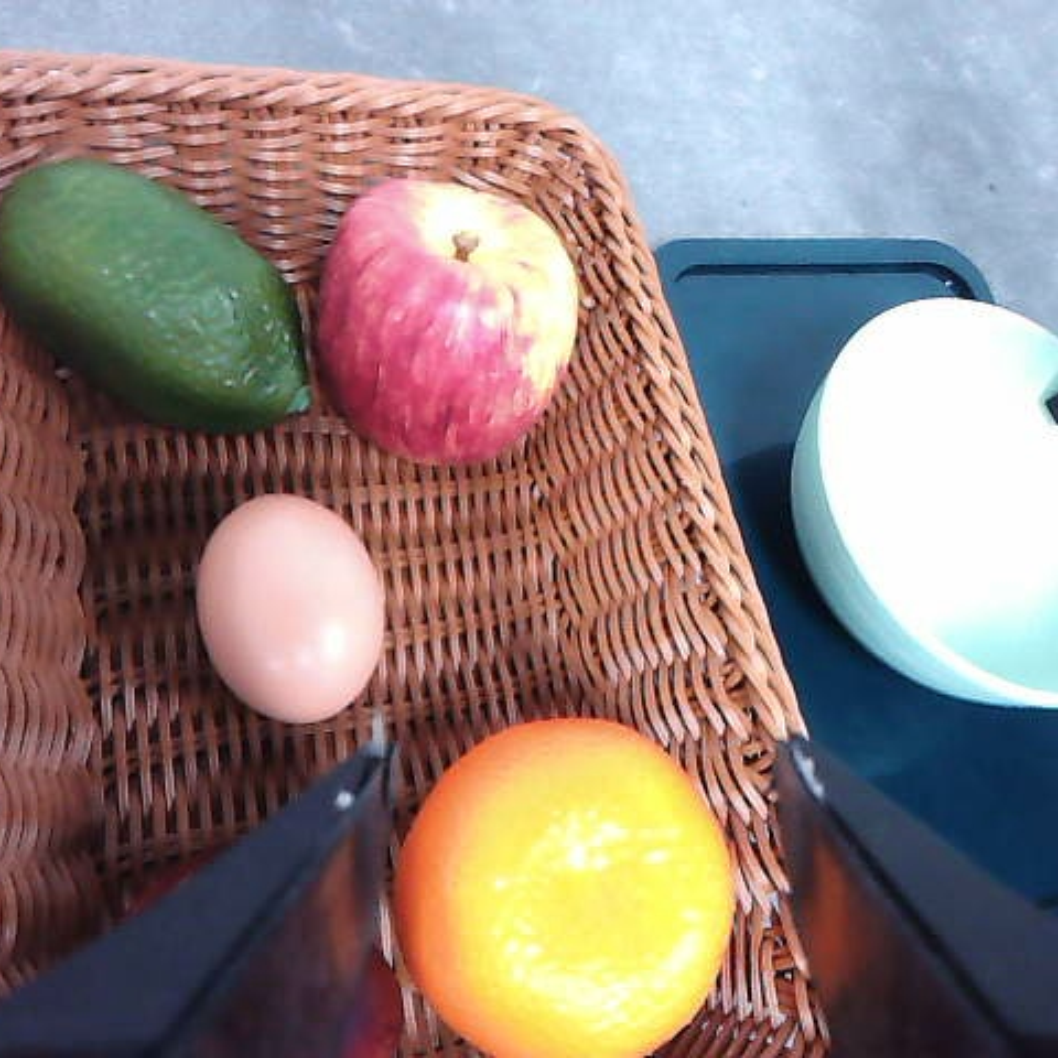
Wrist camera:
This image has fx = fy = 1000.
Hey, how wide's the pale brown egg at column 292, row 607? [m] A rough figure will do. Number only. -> 0.04
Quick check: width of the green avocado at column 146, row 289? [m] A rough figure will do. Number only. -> 0.05
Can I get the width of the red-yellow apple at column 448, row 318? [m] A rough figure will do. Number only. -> 0.07
